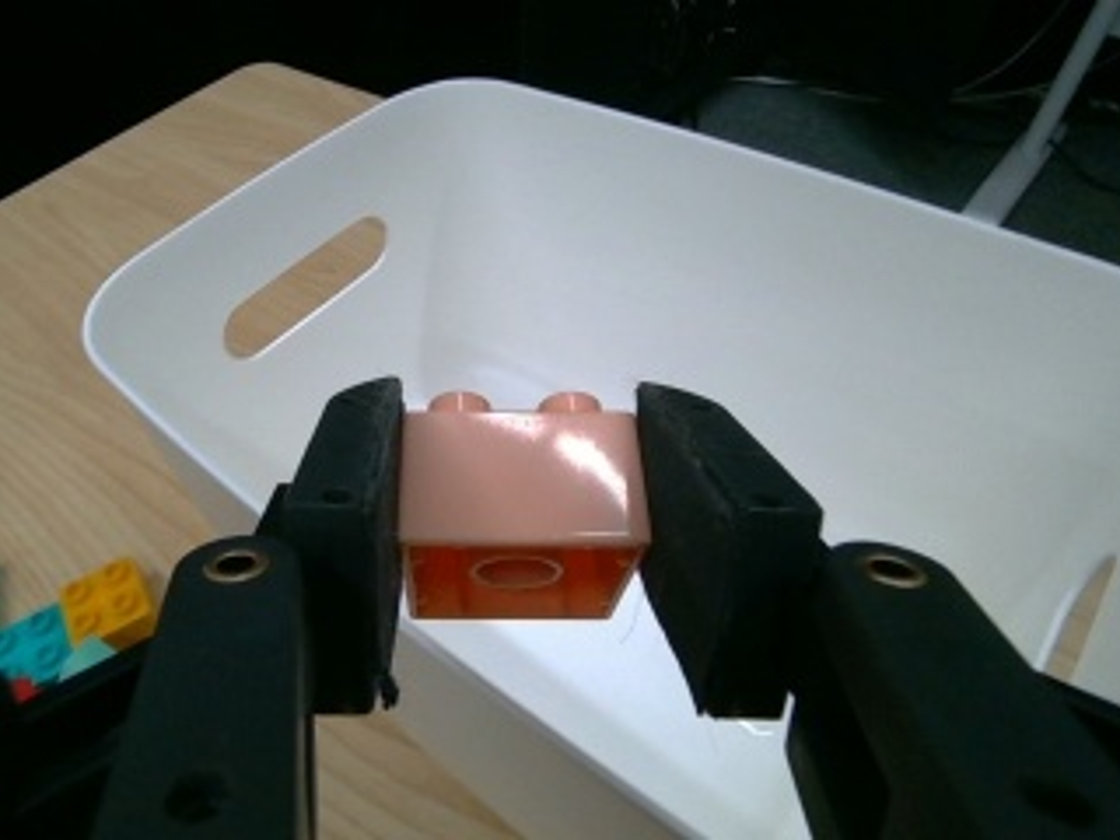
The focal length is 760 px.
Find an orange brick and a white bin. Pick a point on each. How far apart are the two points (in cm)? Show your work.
Orange brick: at (523, 509), depth ≈ 9.7 cm
White bin: at (838, 278), depth ≈ 24.0 cm
Offset across the image ≈ 12.6 cm
Depth offset = 24.0 − 9.7 = 14.3 cm
Straight-line distance = √(offset across the image² + depth offset²) = √(12.6² + 14.3²) = 19.1 cm
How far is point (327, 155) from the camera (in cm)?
27.0
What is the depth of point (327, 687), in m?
0.080
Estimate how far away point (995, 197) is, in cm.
138.9
